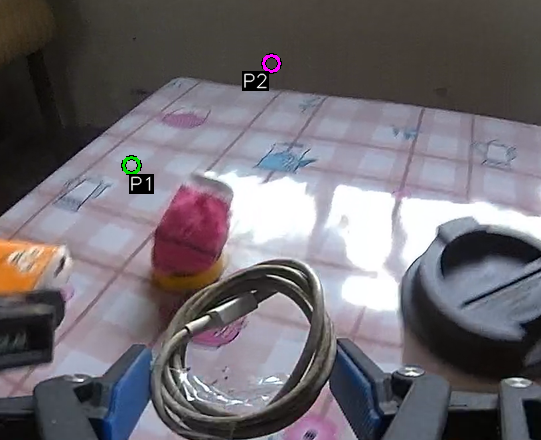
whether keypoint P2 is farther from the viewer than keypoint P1 yep
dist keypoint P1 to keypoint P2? about 75.5 centimetres
